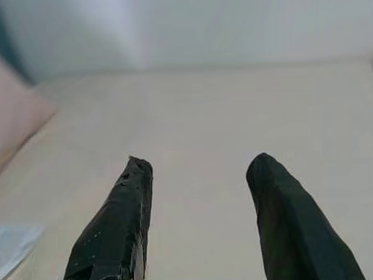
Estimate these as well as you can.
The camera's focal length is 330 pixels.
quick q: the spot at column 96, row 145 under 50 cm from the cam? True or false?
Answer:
False
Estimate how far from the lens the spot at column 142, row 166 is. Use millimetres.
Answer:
That's 96 mm.
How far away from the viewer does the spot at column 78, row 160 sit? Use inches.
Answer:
Around 33.1 in.
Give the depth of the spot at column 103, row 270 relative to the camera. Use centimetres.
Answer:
I'd say 6.1 cm.
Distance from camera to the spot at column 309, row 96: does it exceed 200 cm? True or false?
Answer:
False
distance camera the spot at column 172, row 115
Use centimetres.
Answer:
91.8 cm.
